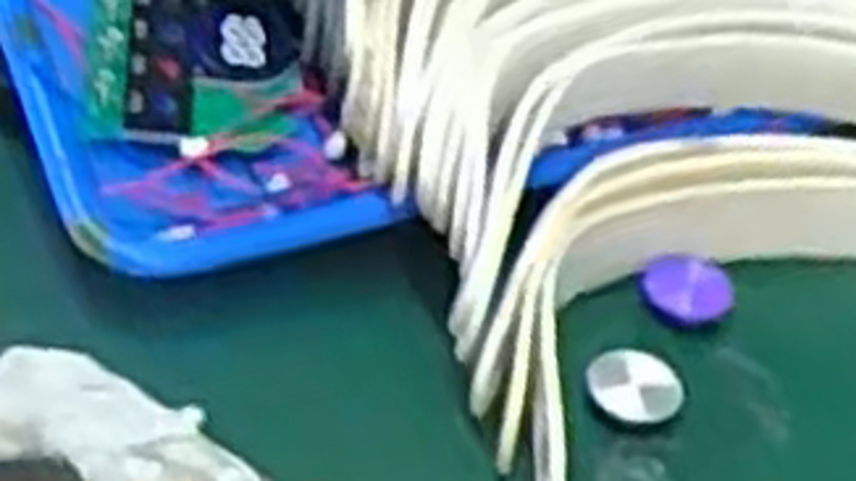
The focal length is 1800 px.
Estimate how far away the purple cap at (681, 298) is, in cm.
52.9
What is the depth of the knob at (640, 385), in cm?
49.8
